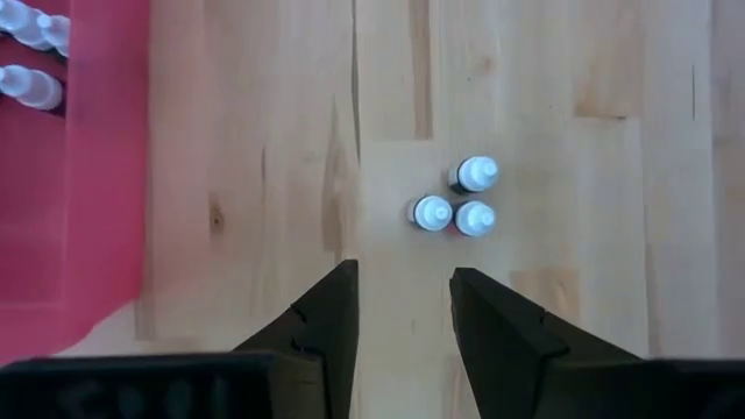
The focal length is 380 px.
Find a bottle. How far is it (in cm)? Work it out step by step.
Position in the image: (472, 176)
Edge pixels: (465, 160), (481, 191)
Span in pixels = √((481 − 465)² + (191 − 160)²) = 35 px
Actual span ≈ 1.8 cm
Depth = focal length × actual span ÷ span in pixels = 380 × 1.8 ÷ 35 = 19.5 cm
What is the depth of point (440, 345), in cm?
22.3
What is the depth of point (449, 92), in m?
0.224
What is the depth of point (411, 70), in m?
0.223
